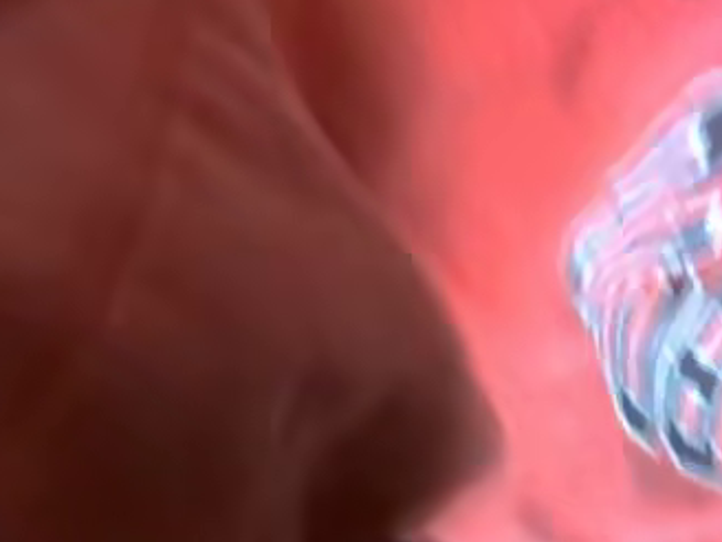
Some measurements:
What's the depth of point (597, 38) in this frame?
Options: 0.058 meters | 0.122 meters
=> 0.122 meters
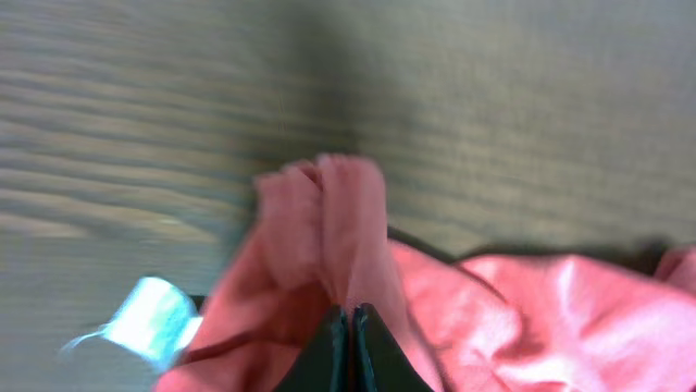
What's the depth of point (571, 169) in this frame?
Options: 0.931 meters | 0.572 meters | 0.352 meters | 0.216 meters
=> 0.216 meters
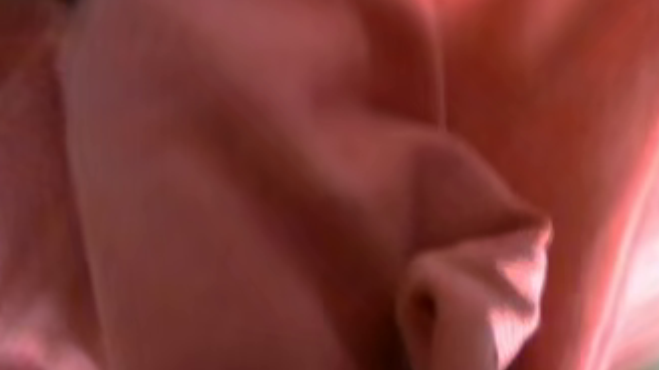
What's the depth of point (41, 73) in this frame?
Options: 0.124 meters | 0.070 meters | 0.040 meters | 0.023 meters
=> 0.124 meters
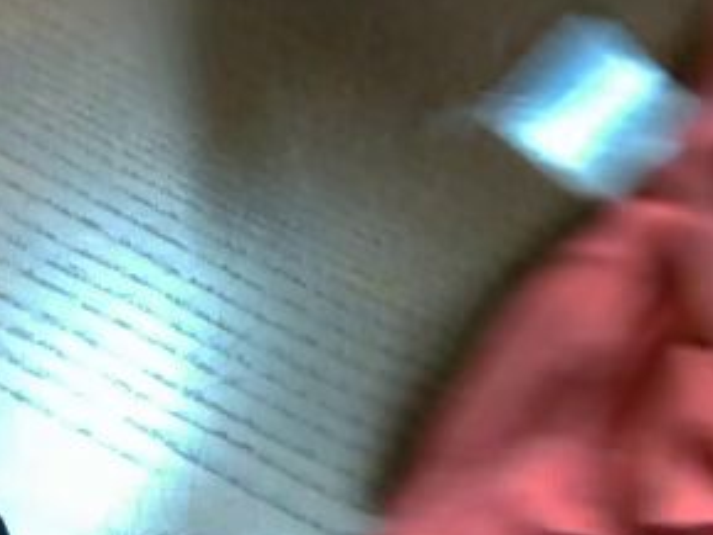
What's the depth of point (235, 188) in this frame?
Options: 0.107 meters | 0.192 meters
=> 0.192 meters
